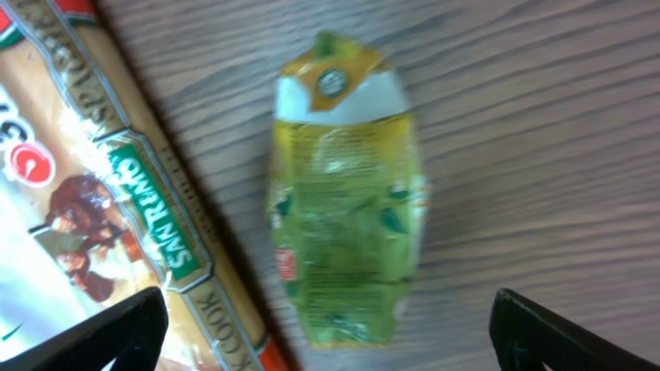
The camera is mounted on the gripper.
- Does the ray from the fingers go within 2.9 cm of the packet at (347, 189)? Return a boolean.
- True
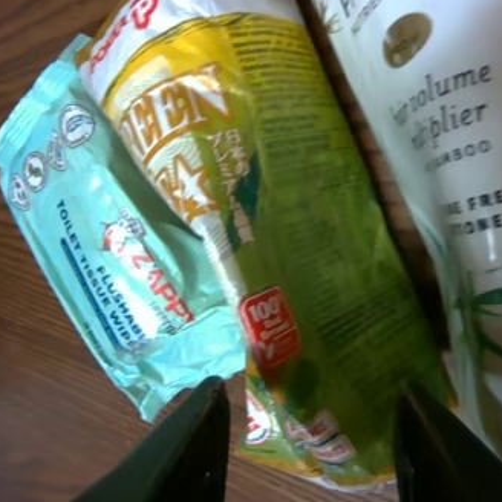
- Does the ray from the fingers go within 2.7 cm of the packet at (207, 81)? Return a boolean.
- False
